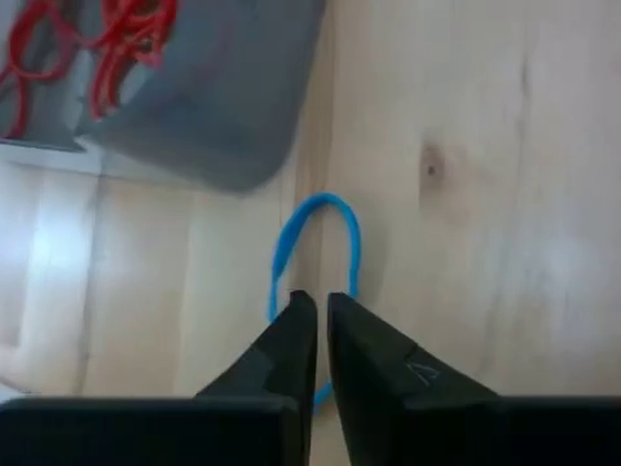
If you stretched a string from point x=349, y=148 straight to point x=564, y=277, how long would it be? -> Approximately 7.9 cm.
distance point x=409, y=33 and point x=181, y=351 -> ~14.6 cm
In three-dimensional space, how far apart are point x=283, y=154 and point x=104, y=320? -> 10.4 cm
